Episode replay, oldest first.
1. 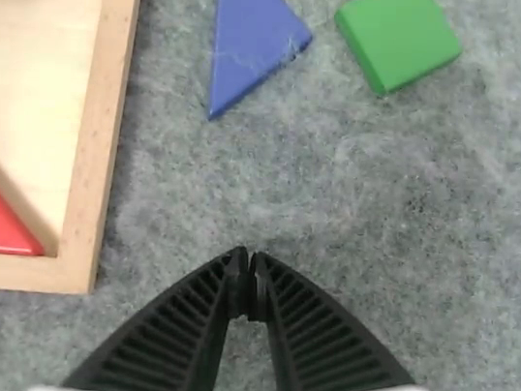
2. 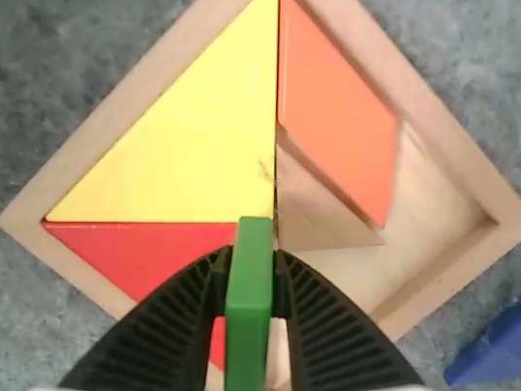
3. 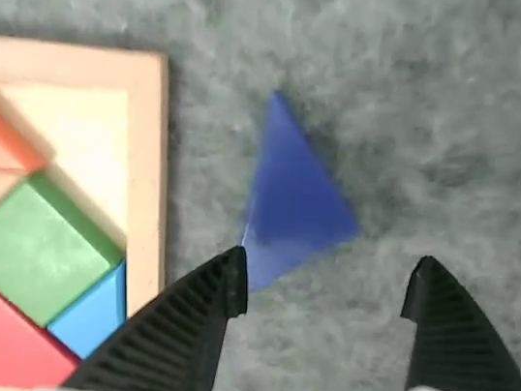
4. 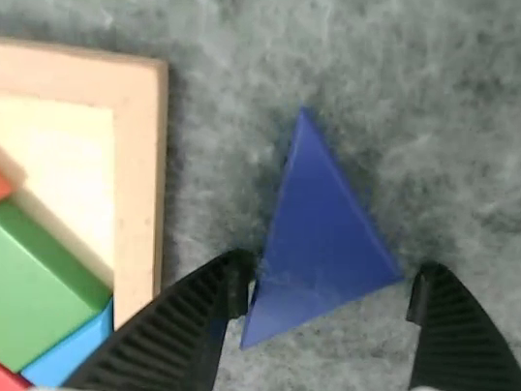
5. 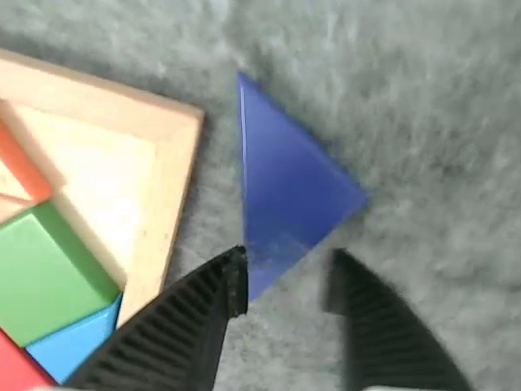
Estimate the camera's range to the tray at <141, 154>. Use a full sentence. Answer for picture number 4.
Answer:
Measured from the camera, the tray at <141, 154> is 10.2 cm away.
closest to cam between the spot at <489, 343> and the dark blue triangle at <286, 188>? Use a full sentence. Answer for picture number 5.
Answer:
Comparing how far the spot at <489, 343> and the dark blue triangle at <286, 188> are from the camera, the nearer is the dark blue triangle at <286, 188>.
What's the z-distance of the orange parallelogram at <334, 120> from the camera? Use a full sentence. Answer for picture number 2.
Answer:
The photo places the orange parallelogram at <334, 120> at a depth of 14.0 cm.
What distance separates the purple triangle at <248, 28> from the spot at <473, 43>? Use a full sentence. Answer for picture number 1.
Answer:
The purple triangle at <248, 28> and the spot at <473, 43> are 9.4 cm apart.
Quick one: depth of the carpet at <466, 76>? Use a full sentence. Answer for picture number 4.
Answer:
From the lens, the carpet at <466, 76> is about 10.2 cm away.
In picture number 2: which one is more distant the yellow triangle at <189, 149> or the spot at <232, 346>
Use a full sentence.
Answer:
Comparing how far the yellow triangle at <189, 149> and the spot at <232, 346> are from the camera, the farther is the yellow triangle at <189, 149>.
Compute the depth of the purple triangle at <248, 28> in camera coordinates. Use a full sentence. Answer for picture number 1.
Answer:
Along the camera's viewing axis, the purple triangle at <248, 28> is 15.5 cm out.
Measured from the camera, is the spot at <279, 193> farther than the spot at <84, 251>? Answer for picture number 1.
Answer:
yes
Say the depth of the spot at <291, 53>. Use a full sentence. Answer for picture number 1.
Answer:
The spot at <291, 53> is at a depth of 16.1 cm.
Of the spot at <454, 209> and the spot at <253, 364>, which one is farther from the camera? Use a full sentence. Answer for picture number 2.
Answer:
Comparing the spot at <253, 364> with the spot at <454, 209>, the object at greater depth is the spot at <454, 209>.
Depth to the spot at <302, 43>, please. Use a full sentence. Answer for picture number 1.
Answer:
The camera depth at the spot at <302, 43> is 16.0 cm.
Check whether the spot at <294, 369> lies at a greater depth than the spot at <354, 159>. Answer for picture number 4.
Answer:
yes
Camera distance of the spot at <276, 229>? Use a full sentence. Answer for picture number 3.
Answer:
The estimated depth of the spot at <276, 229> from the camera is 14.2 cm.
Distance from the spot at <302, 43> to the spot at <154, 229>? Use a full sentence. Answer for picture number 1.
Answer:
A string stretched from the spot at <154, 229> to the spot at <302, 43> would measure 8.5 cm.
